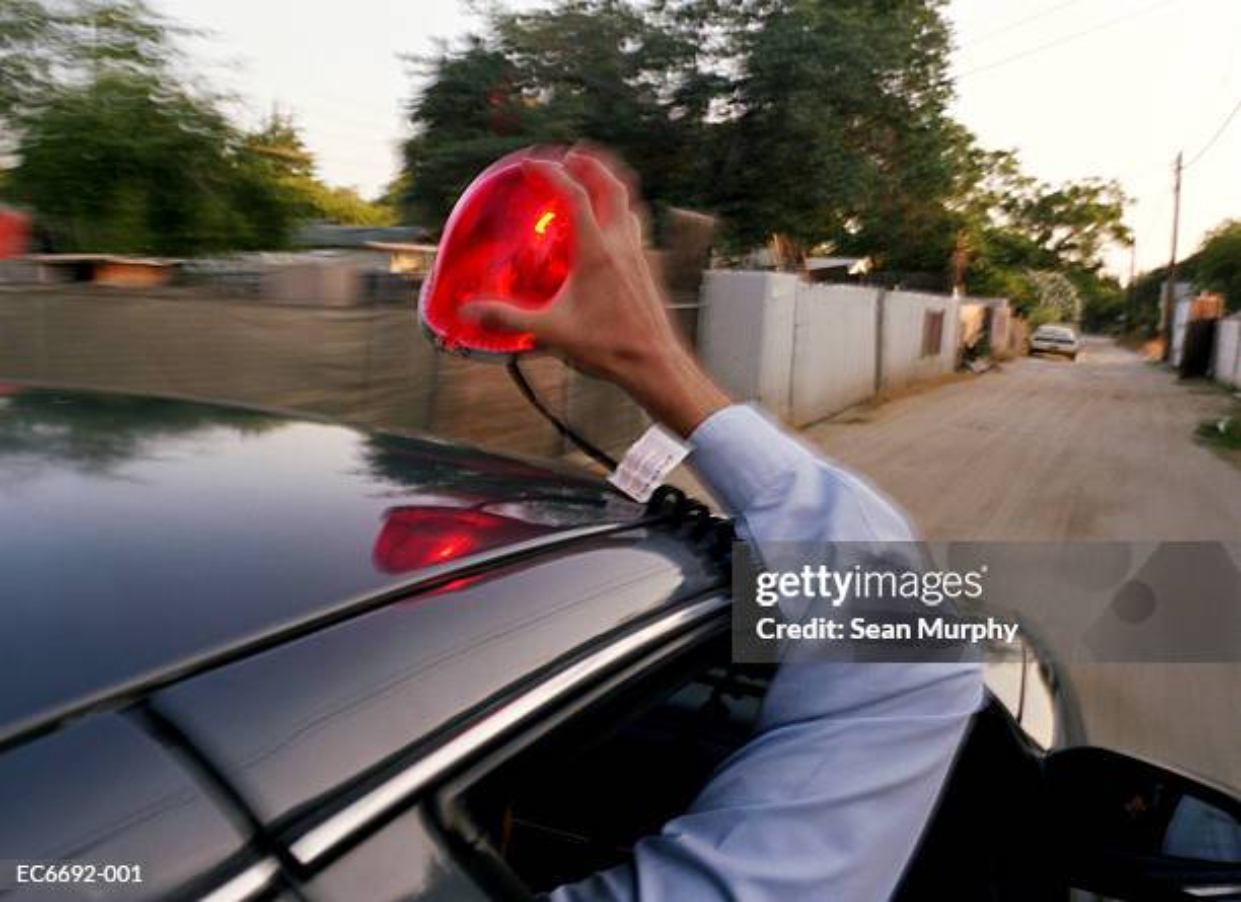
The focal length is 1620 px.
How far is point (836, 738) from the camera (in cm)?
119.6
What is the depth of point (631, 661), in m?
1.18
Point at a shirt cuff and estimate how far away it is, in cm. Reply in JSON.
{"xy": [741, 455], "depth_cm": 124.5}
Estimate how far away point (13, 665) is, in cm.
97.3
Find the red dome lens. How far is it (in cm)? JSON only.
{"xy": [497, 256], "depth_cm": 127.5}
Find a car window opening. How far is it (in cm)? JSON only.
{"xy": [617, 771], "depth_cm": 157.1}
